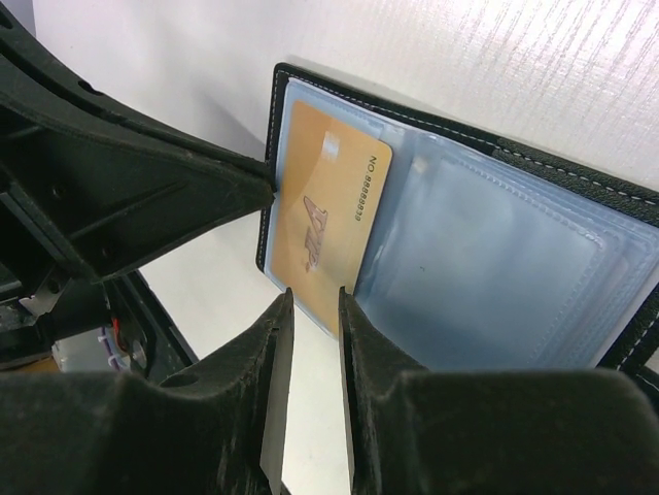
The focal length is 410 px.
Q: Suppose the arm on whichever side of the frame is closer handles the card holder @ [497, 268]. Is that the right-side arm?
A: yes
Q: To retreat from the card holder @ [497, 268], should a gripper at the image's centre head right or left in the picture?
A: left
